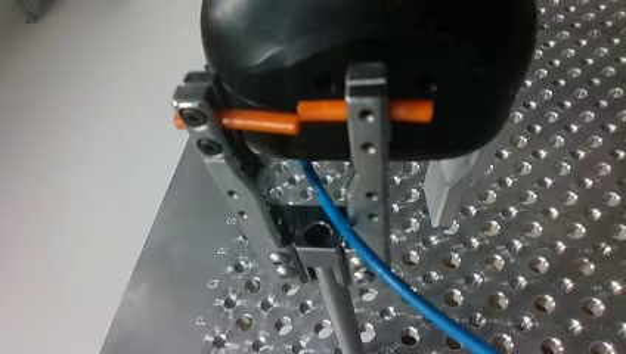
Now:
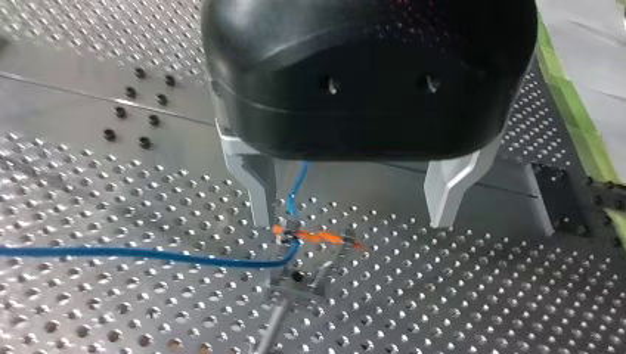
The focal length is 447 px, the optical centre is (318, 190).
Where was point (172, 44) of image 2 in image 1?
out of view
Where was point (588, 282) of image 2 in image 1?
out of view
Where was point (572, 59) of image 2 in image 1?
out of view
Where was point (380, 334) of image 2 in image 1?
out of view
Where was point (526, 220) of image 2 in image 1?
out of view
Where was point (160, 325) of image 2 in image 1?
out of view
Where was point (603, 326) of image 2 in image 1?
out of view
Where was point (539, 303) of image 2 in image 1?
out of view
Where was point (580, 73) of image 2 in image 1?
out of view
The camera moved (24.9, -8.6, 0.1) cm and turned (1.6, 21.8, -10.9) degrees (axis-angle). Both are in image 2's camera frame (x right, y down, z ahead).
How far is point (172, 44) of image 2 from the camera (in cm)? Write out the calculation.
Match in image 1: out of view, so can't triangulate
Depth ≈ 50.5 cm
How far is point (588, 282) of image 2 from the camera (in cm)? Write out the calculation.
Match in image 1: out of view, so can't triangulate
Depth ≈ 44.6 cm
